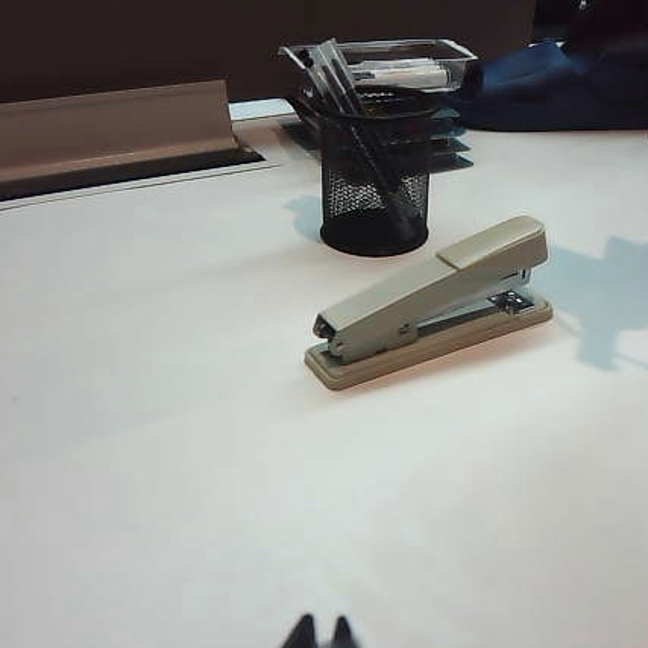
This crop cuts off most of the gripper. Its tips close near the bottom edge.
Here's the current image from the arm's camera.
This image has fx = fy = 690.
How far to go forward till I'm level with the stapler at x=430, y=296? Give it in millimetres. Roughly is fine. Leave out the unit.
Answer:
285
